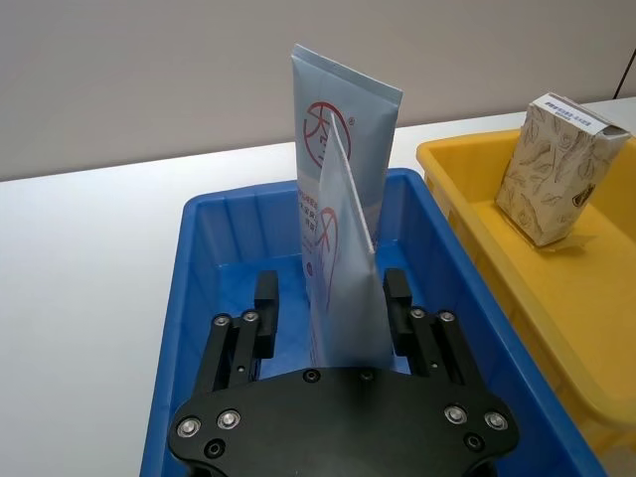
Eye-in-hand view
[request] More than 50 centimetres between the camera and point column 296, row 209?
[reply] no
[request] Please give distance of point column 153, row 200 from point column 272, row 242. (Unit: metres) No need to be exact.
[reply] Straight line: 0.16 metres.
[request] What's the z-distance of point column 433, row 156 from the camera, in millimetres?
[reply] About 342 millimetres from the camera.
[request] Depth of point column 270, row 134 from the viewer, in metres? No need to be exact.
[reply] Approximately 0.47 metres.
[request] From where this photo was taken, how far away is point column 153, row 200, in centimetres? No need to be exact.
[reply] It's about 40 centimetres away.
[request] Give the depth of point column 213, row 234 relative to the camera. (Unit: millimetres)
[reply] Its depth is about 322 millimetres.
